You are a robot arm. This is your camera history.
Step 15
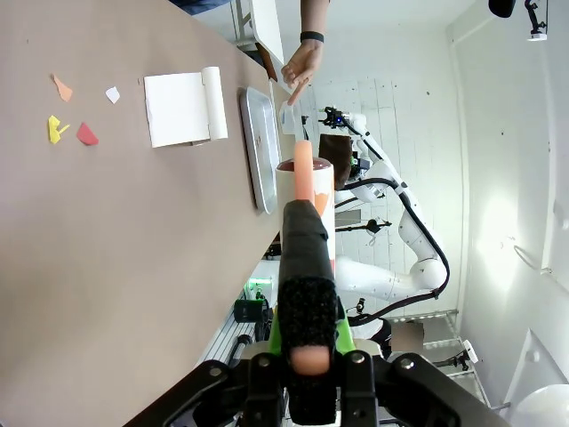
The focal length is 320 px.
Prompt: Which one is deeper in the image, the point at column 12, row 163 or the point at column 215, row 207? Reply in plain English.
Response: Farther: the point at column 215, row 207

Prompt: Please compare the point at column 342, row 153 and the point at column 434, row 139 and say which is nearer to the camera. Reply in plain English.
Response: The point at column 342, row 153 is closer.

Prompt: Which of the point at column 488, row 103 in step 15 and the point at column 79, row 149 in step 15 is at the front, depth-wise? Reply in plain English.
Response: The closer one is the point at column 79, row 149 in step 15.

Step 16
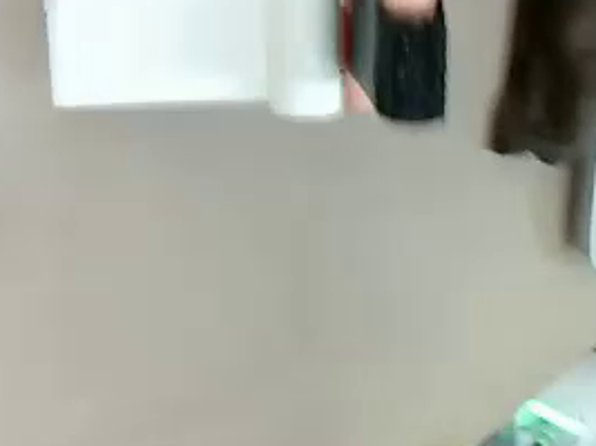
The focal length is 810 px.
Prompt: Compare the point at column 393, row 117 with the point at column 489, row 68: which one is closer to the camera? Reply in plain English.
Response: The point at column 393, row 117 is closer to the camera.

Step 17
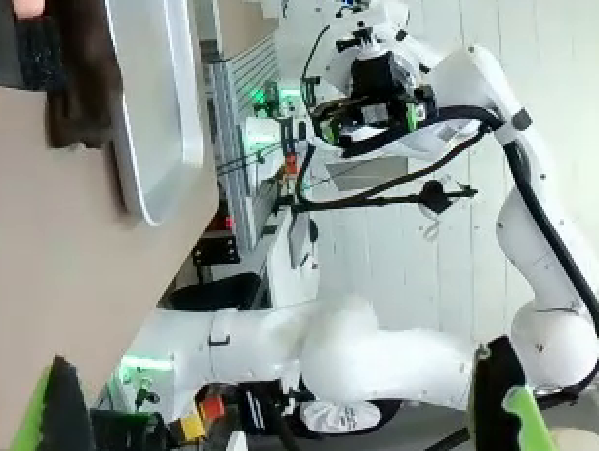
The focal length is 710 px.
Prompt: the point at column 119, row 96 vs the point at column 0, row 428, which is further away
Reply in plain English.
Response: The point at column 119, row 96 is further away.

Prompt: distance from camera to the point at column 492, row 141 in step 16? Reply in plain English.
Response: Estimated at 533 millimeters.

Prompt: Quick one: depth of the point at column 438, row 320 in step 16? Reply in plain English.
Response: 540 millimeters or so.

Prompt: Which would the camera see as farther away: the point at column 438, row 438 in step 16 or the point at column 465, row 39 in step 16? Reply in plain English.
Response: The point at column 438, row 438 in step 16 is the more distant one.

